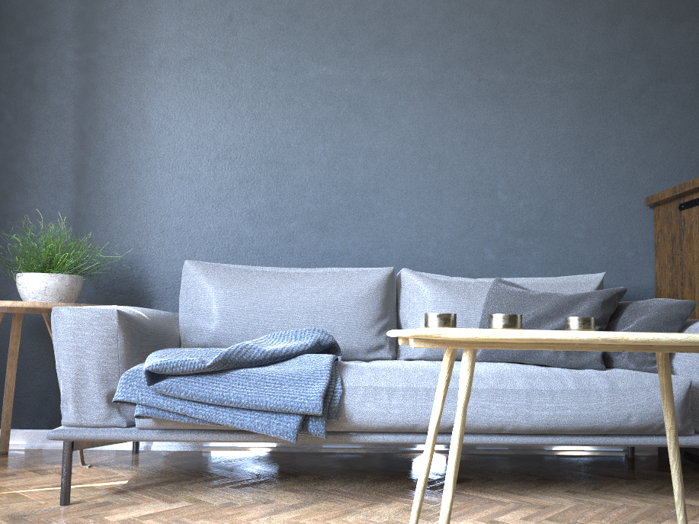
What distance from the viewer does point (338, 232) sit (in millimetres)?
3046

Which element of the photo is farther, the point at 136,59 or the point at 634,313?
the point at 136,59

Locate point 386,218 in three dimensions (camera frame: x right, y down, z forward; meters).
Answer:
(0.17, -0.20, 3.07)

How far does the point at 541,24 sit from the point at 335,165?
1192mm

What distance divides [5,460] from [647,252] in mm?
2877

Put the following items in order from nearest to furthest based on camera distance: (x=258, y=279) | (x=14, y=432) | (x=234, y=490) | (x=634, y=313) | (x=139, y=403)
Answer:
(x=139, y=403) → (x=234, y=490) → (x=634, y=313) → (x=258, y=279) → (x=14, y=432)

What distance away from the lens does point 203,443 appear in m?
2.92

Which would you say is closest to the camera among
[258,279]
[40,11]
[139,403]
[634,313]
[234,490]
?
[139,403]

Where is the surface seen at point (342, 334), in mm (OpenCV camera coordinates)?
(-27, 280, 2608)

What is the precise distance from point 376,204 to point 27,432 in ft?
5.92

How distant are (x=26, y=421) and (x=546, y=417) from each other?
216cm

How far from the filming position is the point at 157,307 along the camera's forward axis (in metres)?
2.97

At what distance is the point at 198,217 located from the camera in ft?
9.89

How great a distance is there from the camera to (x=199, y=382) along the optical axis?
6.54 ft

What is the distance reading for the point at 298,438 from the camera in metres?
2.03

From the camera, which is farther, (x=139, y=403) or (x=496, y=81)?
(x=496, y=81)

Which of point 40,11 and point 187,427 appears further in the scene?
point 40,11

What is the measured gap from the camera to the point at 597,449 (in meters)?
3.01

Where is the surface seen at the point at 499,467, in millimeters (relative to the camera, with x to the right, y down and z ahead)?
(600, 819, 2688)

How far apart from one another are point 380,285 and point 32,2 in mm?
2034

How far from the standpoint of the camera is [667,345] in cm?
135

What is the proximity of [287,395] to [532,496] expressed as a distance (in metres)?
0.90

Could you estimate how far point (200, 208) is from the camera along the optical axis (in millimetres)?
3021
